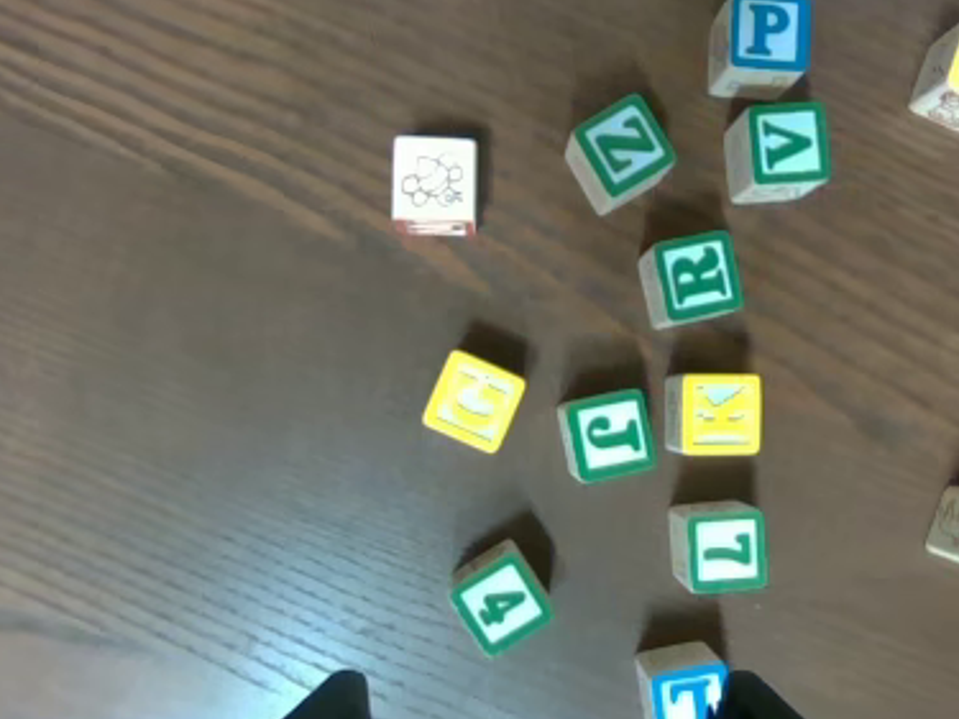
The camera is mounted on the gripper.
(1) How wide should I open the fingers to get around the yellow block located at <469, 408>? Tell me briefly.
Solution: 3.1 cm, roughly.
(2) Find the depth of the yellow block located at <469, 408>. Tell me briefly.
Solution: Somewhere near 30.8 cm.
